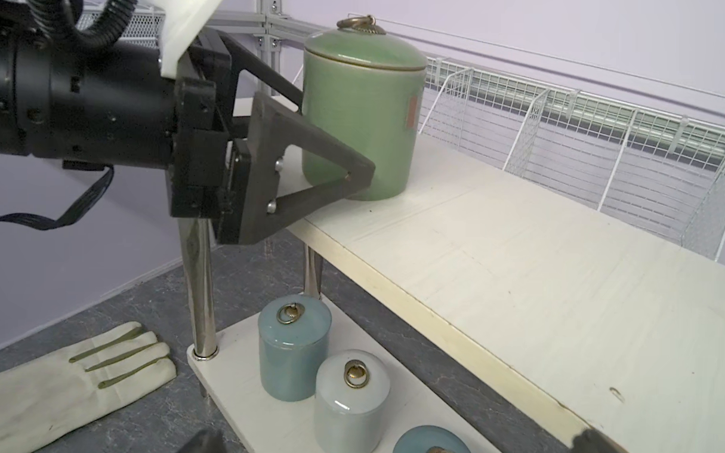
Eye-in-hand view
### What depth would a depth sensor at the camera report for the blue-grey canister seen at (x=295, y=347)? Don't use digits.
Forty-three centimetres

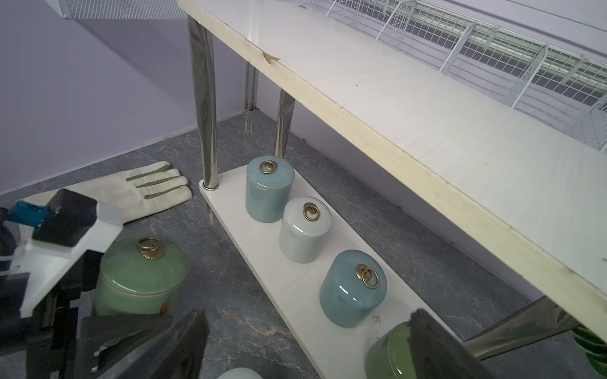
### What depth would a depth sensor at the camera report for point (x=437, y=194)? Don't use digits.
Twelve centimetres

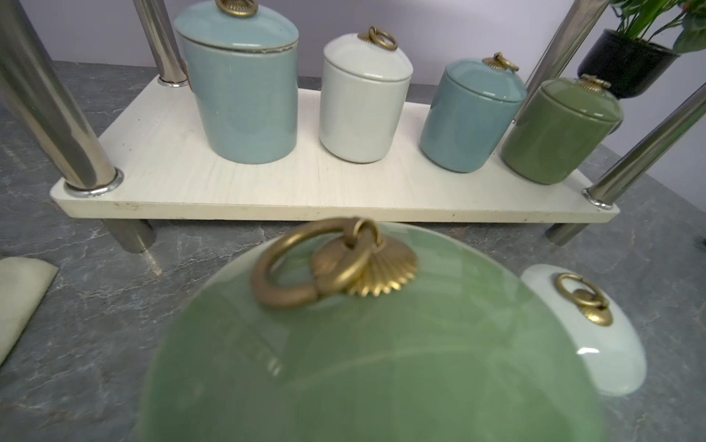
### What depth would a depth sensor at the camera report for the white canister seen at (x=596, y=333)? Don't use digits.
Fourteen centimetres

